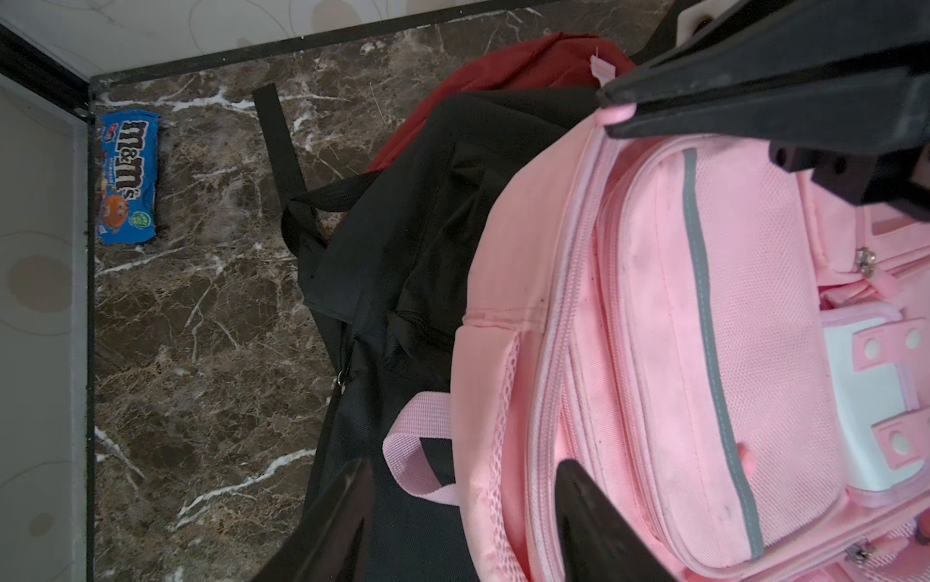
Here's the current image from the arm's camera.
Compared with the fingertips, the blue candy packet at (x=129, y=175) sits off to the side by 33.7 cm left.
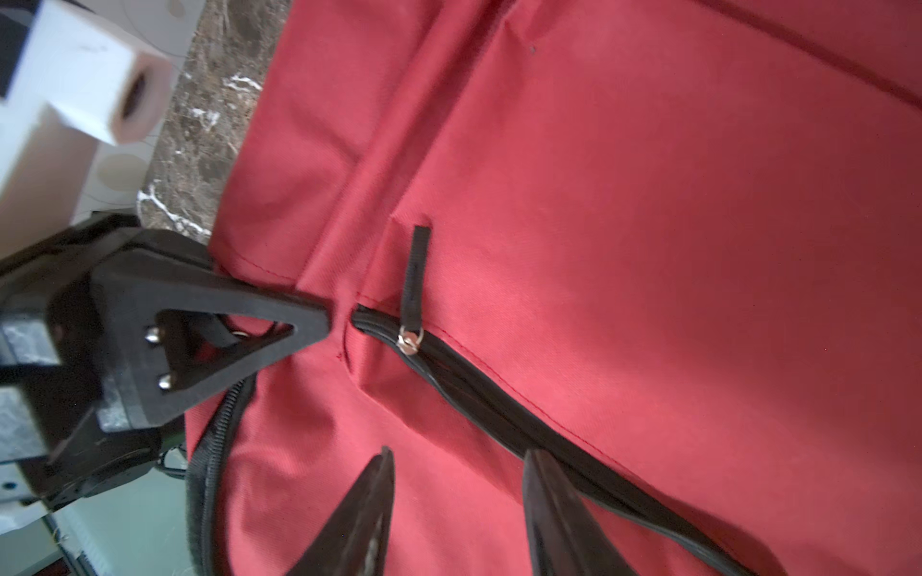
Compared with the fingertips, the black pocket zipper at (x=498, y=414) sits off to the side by 1.7 cm right.
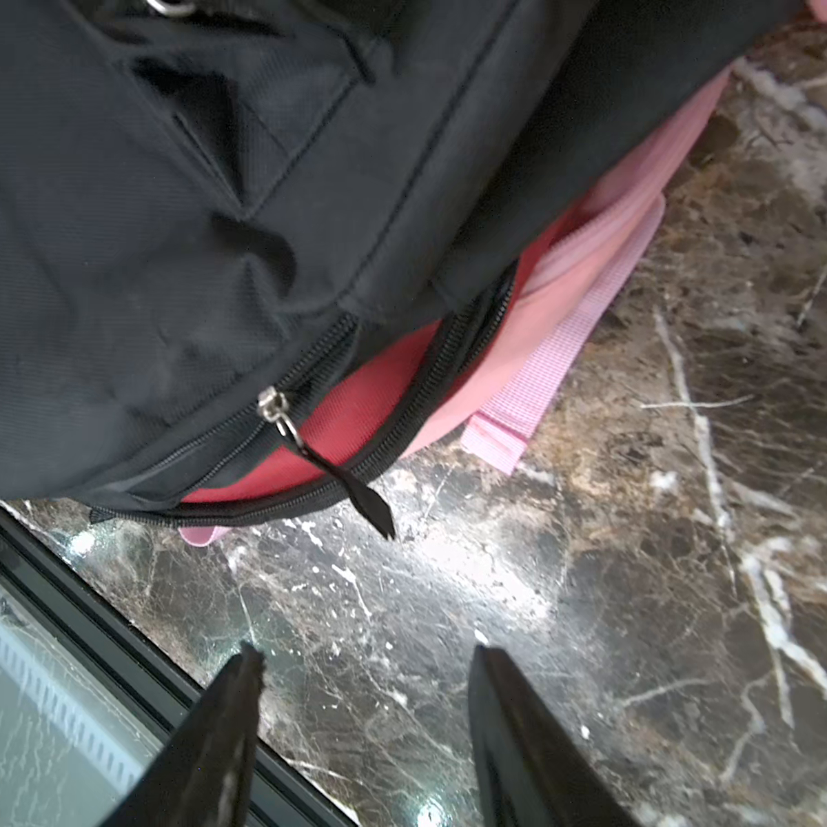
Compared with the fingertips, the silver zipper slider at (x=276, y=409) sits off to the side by 2.4 cm left.
